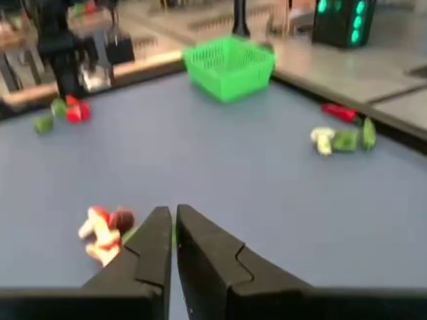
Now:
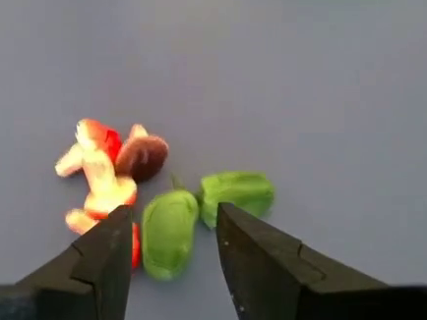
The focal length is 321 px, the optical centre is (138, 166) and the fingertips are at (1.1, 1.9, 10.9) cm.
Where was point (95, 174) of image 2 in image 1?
[99, 229]
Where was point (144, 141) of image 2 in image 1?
[121, 212]
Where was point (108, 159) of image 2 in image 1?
[105, 222]
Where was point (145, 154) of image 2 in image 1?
[122, 218]
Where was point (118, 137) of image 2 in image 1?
[109, 212]
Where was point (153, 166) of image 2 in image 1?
[127, 224]
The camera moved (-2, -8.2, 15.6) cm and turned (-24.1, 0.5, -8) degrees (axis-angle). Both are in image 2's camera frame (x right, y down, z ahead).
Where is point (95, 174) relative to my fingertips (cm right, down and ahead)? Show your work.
Same point in image 1: (99, 229)
Lens distortion: small
Corrected for the turn = (99, 229) rotated by (24.1, -0.5, 8) degrees = (97, 86)
Parallax in y = 86 - 174 = -88 px
Pixels from centre = 86 - 166 = -80 px
Depth = (focal length * move down - pixels from centre * move ahead) / parallax = (321 * (-8.2) - (-80) * 15.6) / (-88) = (-2632.2 - (-1248)) / (-88) = -1384.2 / (-88) = 15.7 cm
Right of the camera = (x - centre x) * depth / focal length = (95 - 138) * 15.7 / 321 = -2.1 cm
Down from the camera = (y - centre y) * depth / focal length = (174 - 166) * 15.7 / 321 = 0.4 cm
Offset = (right, down, depth) - fingertips = (-2.1, 0.4, 15.7) - (1.1, 1.9, 10.9) = (-3.2, -1.5, 4.8) cm
If I closed now, would that point be between the fingertips? no
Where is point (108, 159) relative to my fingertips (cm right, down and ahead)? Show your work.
Same point in image 1: (105, 222)
Lens distortion: small
Corrected for the turn = (105, 222) rotated by (24.1, -0.5, 8) degrees = (104, 80)
Parallax in y = 80 - 159 = -79 px
Pixels from centre = 80 - 166 = -86 px
Depth = (focal length * move down - pixels from centre * move ahead) / parallax = (321 * (-8.2) - (-86) * 15.6) / (-79) = (-2632.2 - (-1341.6)) / (-79) = -1290.6 / (-79) = 16.3 cm
Right of the camera = (x - centre x) * depth / focal length = (108 - 138) * 16.3 / 321 = -1.5 cm
Down from the camera = (y - centre y) * depth / focal length = (159 - 166) * 16.3 / 321 = -0.4 cm
Offset = (right, down, depth) - fingertips = (-1.5, -0.4, 16.3) - (1.1, 1.9, 10.9) = (-2.6, -2.3, 5.4) cm
If I closed now, would that point be between the fingertips? no
